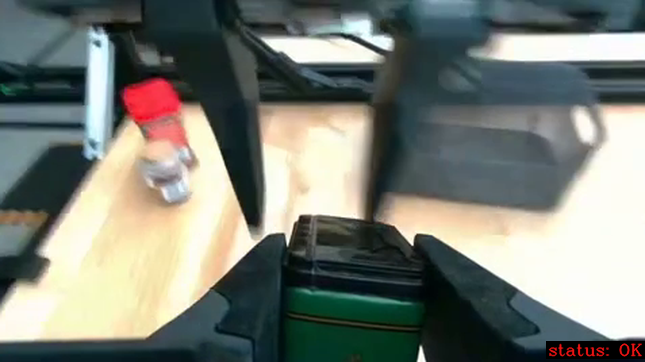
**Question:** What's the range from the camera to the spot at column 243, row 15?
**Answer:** 151 mm.

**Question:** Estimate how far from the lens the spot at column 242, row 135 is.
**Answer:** 150 mm.

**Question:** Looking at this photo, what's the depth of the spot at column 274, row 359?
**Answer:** 78 mm.

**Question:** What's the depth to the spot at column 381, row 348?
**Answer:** 84 mm.

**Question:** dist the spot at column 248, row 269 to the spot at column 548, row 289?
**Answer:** 334 mm.

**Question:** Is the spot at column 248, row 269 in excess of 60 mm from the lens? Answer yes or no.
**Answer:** Yes.

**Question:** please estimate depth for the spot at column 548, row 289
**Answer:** 349 mm.

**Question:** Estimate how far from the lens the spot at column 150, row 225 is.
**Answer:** 419 mm.

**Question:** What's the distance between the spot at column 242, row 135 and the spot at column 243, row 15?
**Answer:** 42 mm.

